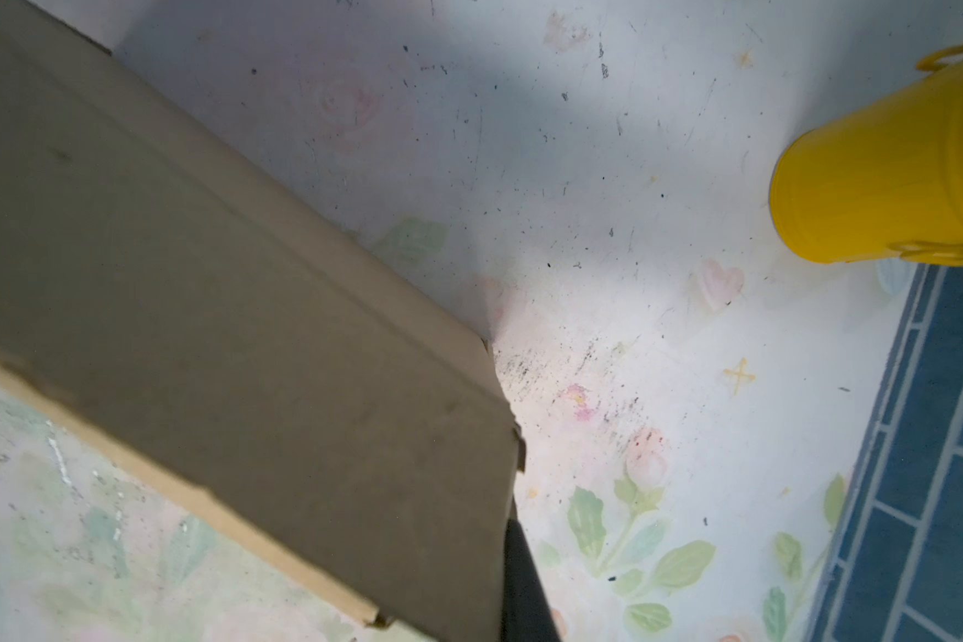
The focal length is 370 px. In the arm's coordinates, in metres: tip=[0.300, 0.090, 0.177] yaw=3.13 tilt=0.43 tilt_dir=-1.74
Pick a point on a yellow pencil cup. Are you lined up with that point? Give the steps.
Yellow pencil cup: at (894, 171)
Going straight down, the gripper lands at: (472, 393)
Gap right in the picture: about 0.223 m
Gap up in the picture: about 0.125 m
Picture right, in the arm's axes = (cos(yaw), sin(yaw)) = (cos(3.13), sin(3.13)) = (-1.000, 0.012)
Picture up, in the arm's axes = (-sin(yaw), cos(yaw)) = (-0.012, -1.000)
Move = gap right * picture right + gap up * picture up = 0.223 * (-1.000, 0.012) + 0.125 * (-0.012, -1.000) = (-0.225, -0.122) m
New position = tip + move = (0.300, 0.090) + (-0.225, -0.122) = (0.075, -0.032) m
Length of the move = sqrt((-0.225)^2 + (-0.122)^2) = 0.256 m
Lined up (within 0.02 m)? 0.256 >= 0.02, so no
